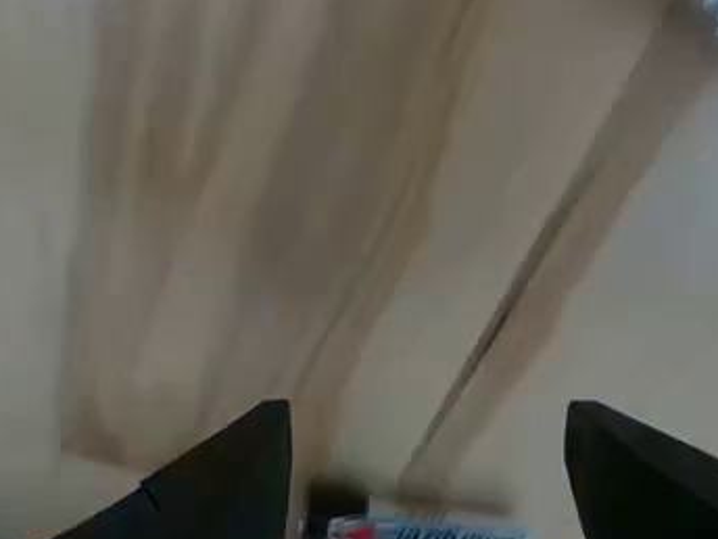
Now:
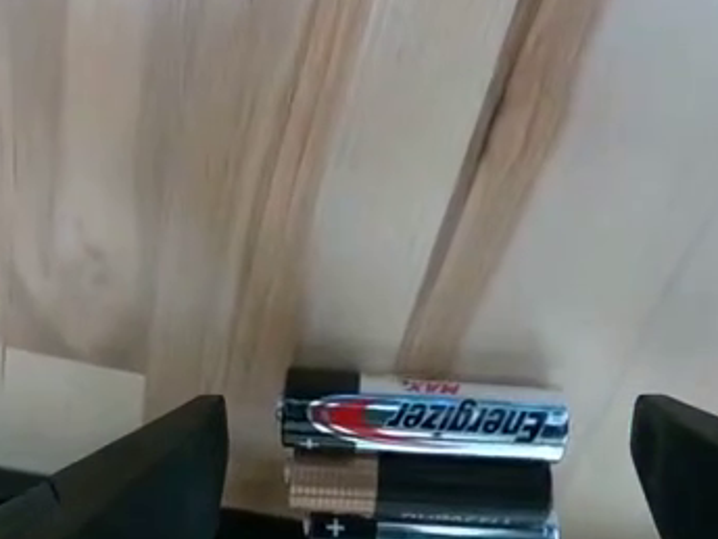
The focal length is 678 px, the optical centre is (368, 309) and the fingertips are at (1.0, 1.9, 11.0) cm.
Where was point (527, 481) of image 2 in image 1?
out of view
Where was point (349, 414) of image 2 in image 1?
[359, 534]
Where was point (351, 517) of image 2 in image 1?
out of view
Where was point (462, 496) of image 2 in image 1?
out of view
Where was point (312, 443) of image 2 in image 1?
out of view
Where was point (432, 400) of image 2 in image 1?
[425, 525]
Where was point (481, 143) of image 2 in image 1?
[486, 342]
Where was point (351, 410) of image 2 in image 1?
[361, 531]
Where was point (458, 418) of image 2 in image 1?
out of view
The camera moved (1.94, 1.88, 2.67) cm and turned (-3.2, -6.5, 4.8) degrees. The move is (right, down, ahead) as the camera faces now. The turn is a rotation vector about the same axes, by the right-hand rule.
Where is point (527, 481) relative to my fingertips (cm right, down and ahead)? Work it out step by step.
In image 1: out of view, so can't triangulate
Depth by eye ≈ 11.4 cm
Right of the camera = (x - centre x) · depth / focal length = (527 - 368) · 11.4 / 678 = 2.7 cm
Down from the camera = (y - centre y) · depth / focal length = (481 - 309) · 11.4 / 678 = 2.9 cm
From the fingertips = (right, down, depth) - fingertips = (2.7, 2.9, 11.4) - (1.0, 1.9, 11.0) = (1.7, 1.0, 0.4) cm
Between the fingers? maybe
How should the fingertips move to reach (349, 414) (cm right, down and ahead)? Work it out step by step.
In image 1: (359, 534)
Lens distortion: small
With the camera's turn undone = (359, 534) rotated by (3.2, 6.5, -4.8) degrees = (453, 491)
Disparity in x = 453 - 349 = 104 px
Pixels from centre = 453 - 368 = 85 px
Depth = (focal length · move right - pixels from centre · move ahead) / disparity = (678 · 1.94 - 85 · 2.67) / 104 = (1315.32 - 226.95) / 104 = 1088.37 / 104 = 10.5 cm
Right of the camera = (x - centre x) · depth / focal length = (349 - 368) · 10.5 / 678 = -0.3 cm
Down from the camera = (y - centre y) · depth / focal length = (414 - 309) · 10.5 / 678 = 1.6 cm
From the fingertips = (right, down, depth) - fingertips = (-0.3, 1.6, 10.5) - (1.0, 1.9, 11.0) = (-1.3, -0.3, -0.5) cm
Between the fingers? yes
